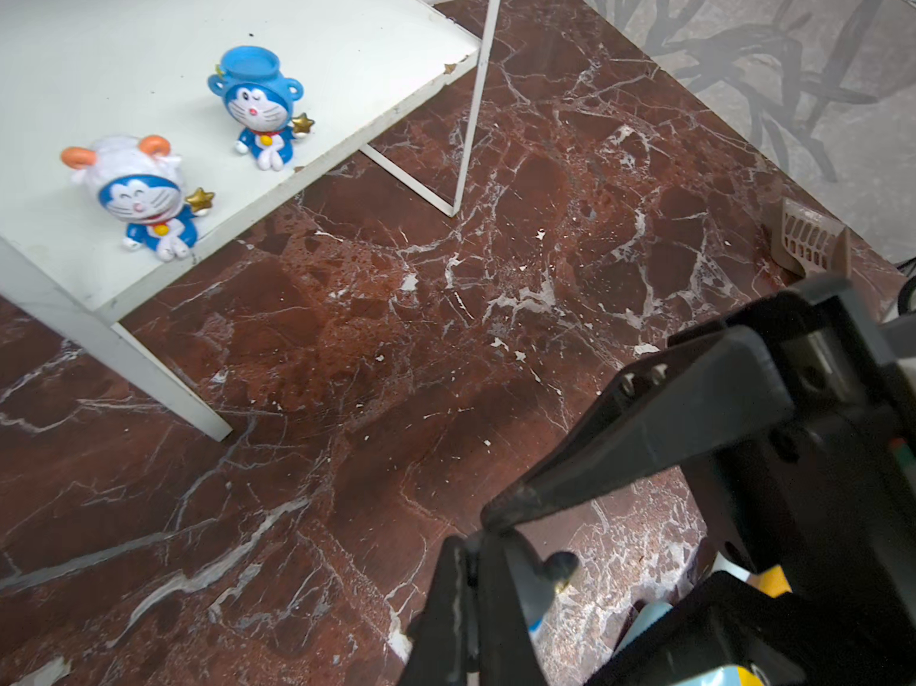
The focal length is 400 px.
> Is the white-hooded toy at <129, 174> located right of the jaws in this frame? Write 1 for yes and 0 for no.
0
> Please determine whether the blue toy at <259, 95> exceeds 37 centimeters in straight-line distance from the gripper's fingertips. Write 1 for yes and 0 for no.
0
